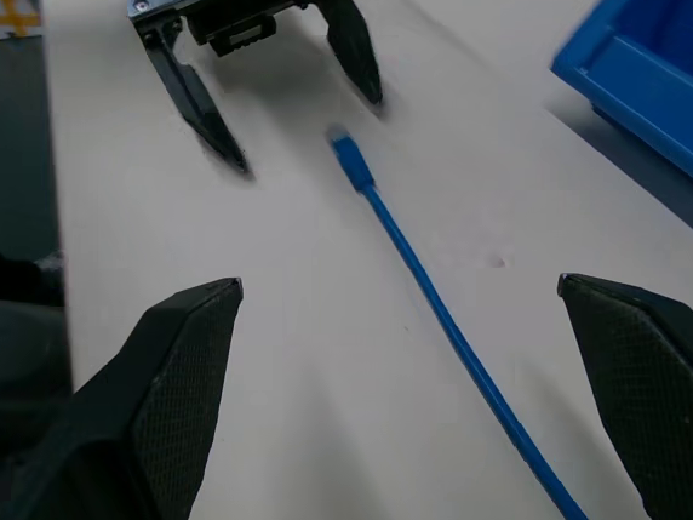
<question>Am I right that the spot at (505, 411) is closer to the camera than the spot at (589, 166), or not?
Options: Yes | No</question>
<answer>Yes</answer>
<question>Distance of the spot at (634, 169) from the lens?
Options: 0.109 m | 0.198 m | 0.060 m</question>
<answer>0.198 m</answer>
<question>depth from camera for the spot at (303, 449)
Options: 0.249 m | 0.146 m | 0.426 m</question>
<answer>0.146 m</answer>
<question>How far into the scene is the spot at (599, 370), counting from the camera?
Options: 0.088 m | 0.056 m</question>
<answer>0.088 m</answer>
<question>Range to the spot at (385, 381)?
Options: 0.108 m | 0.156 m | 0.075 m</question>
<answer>0.156 m</answer>
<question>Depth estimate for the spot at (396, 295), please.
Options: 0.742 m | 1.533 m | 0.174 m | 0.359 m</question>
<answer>0.174 m</answer>
